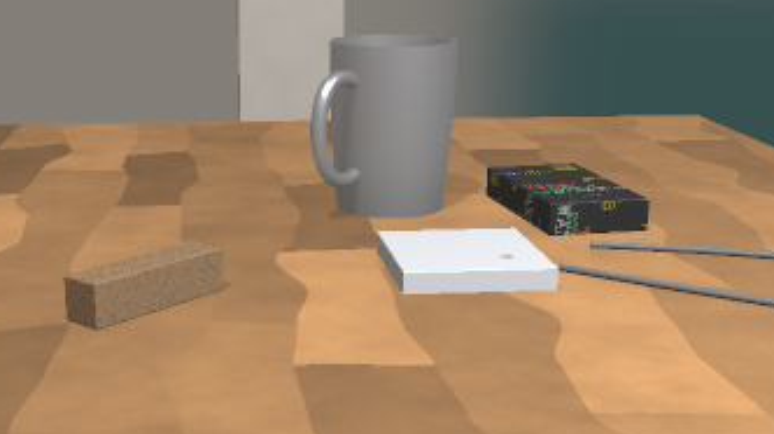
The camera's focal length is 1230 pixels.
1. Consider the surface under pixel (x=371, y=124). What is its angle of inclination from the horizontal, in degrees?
87
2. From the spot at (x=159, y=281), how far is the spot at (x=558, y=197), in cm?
28.2
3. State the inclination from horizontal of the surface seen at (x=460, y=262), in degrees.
2
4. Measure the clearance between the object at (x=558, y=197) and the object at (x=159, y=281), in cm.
22.3
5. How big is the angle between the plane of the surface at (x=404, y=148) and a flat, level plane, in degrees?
86
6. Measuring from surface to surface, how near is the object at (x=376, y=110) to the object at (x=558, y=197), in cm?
3.6
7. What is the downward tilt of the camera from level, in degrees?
14
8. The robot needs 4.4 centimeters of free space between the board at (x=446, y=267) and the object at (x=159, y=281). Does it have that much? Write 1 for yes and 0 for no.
1
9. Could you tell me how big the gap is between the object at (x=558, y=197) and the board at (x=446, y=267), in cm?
3.7
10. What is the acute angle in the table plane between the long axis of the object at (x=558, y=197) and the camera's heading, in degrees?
16
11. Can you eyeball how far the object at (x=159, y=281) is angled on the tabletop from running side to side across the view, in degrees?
53
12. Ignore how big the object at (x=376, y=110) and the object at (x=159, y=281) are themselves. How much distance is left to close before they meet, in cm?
14.0
